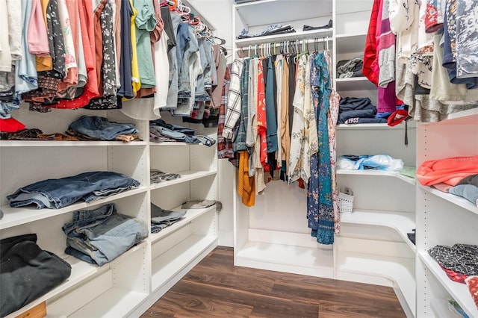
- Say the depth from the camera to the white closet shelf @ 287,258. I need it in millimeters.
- It's about 2320 millimeters away.
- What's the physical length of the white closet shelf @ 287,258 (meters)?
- 0.697 meters or so.
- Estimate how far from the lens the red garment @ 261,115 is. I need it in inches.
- Roughly 81.0 inches.
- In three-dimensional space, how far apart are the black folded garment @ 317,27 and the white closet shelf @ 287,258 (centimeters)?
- Looks like 160.4 centimeters.
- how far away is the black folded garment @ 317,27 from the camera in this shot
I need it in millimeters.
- It's 2122 millimeters away.
